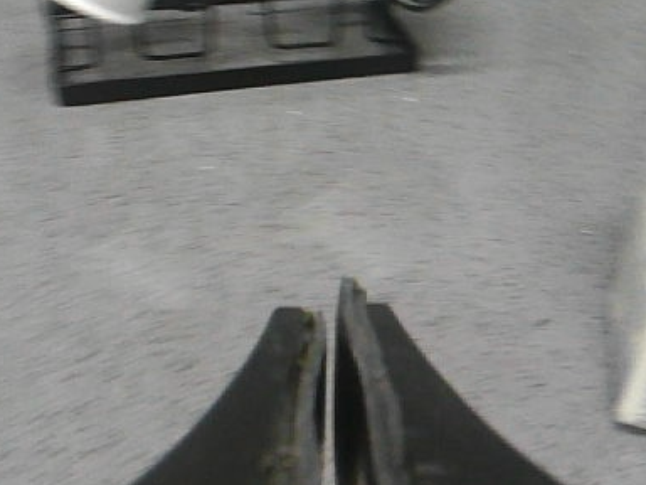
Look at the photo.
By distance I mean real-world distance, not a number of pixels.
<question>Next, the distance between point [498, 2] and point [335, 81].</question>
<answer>17.9 cm</answer>
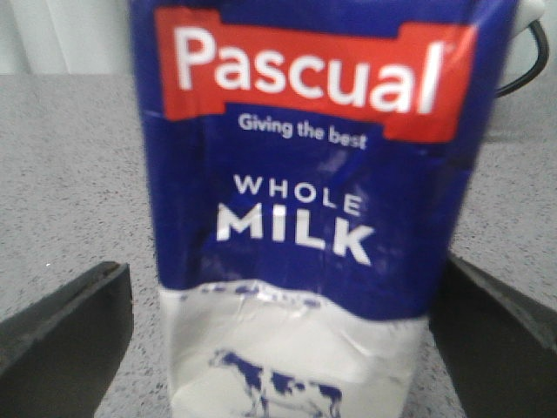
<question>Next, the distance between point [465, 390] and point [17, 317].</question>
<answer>8.5 cm</answer>
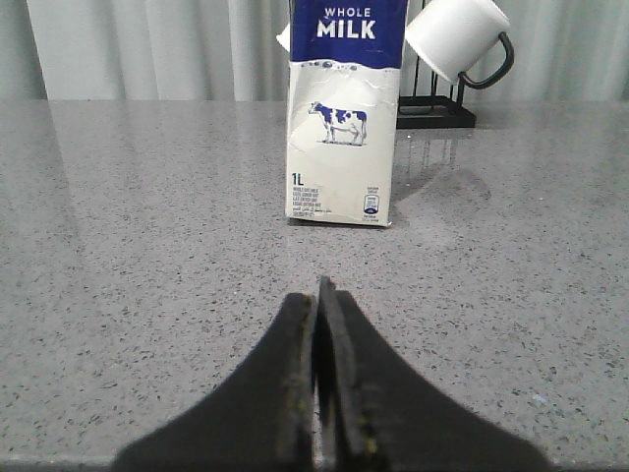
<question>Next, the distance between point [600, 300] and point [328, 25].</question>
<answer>22.3 cm</answer>
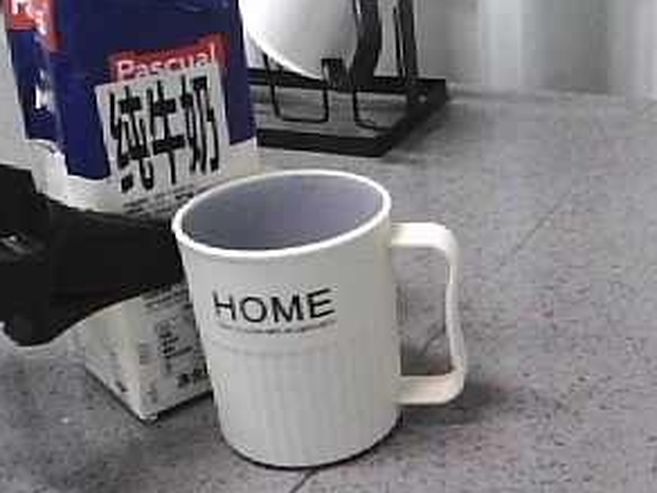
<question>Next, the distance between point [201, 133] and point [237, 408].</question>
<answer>11.0 cm</answer>
